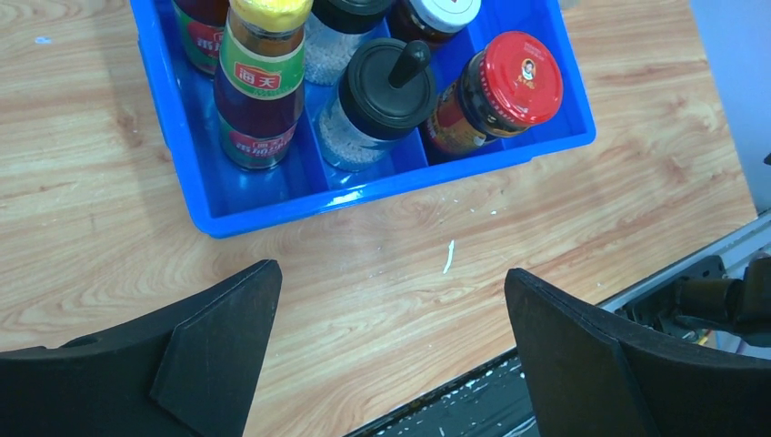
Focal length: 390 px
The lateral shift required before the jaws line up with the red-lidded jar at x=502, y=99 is 0.068 metres right.
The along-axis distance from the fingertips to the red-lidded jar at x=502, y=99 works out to 0.141 metres.
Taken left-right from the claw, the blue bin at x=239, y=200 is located 0.124 metres left.
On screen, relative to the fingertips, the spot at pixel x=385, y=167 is higher.
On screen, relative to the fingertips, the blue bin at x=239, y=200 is higher.
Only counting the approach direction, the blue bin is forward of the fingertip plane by 0.130 metres.
